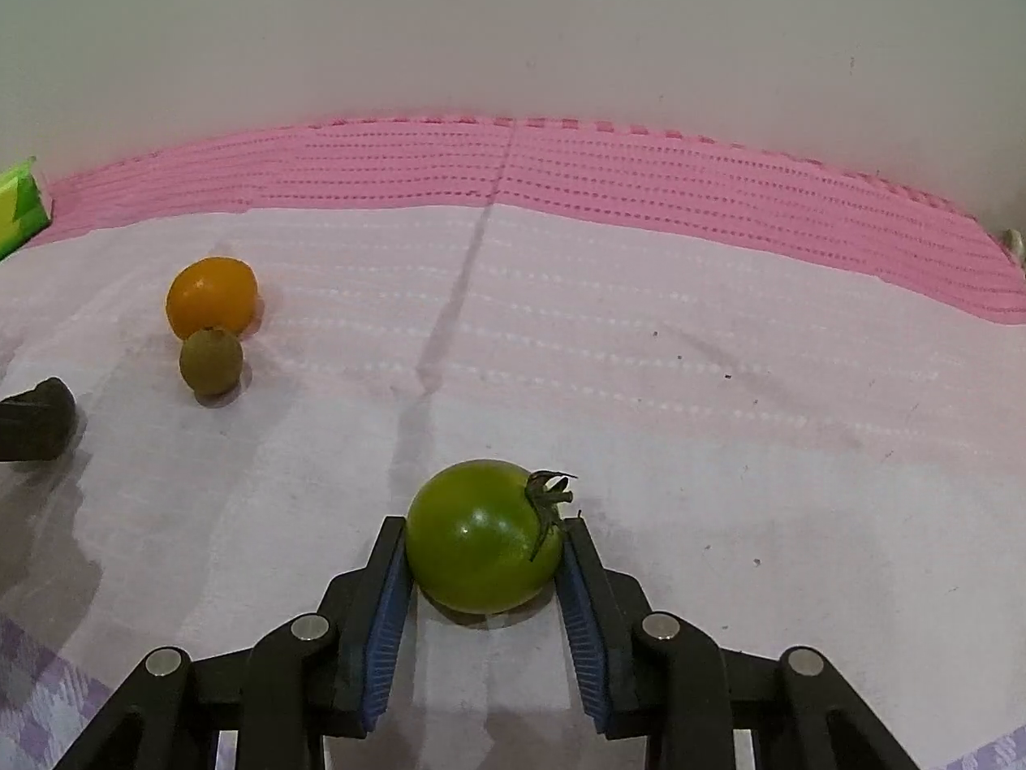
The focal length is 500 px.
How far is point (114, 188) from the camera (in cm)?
32.4
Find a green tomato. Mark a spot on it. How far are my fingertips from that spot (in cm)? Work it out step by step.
Where the fingertips would meet: at (486, 538), depth ≈ 12.9 cm
Green tomato: at (480, 536), depth ≈ 9.9 cm
Ahead = object depth - fingertip depth = 9.9 - 12.9 = -3.0 cm
Right of the fingertips ≈ -0.1 cm
Down from the fingertips ≈ -0.9 cm
Distance = √(ahead² + right² + down²) = √((-3.0)² + (-0.1)² + (-0.9)²) = 3.1 cm
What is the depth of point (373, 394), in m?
0.16
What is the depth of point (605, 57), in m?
0.29
